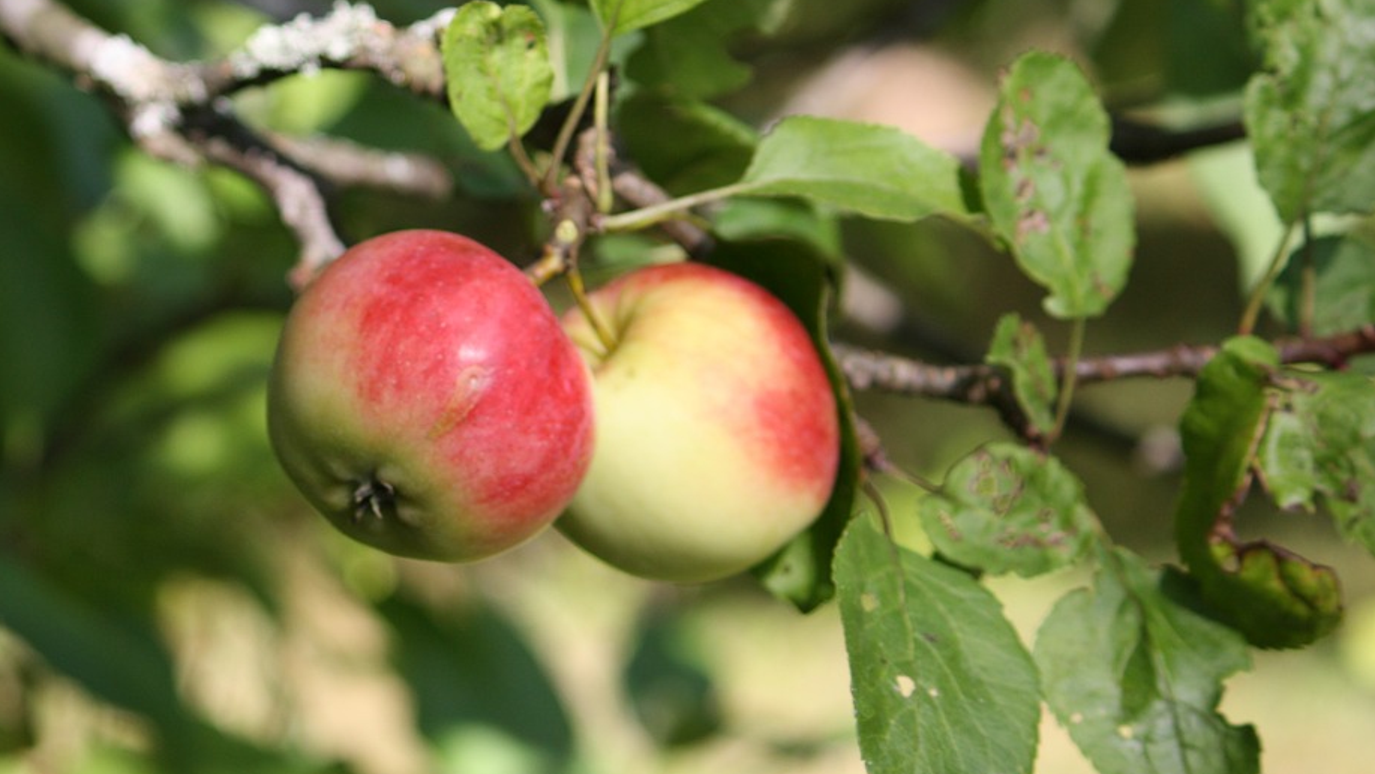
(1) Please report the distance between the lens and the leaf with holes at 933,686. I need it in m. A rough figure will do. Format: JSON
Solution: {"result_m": 0.39}
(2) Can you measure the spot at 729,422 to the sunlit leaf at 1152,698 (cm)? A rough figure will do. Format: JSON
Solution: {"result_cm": 9}
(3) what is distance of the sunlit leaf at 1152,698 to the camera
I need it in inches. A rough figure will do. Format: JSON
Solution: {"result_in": 16}
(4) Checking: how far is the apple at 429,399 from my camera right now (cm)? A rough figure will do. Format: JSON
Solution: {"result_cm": 39}
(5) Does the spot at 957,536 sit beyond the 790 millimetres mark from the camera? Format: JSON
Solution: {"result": false}
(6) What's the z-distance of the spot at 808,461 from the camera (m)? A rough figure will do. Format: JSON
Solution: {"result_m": 0.43}
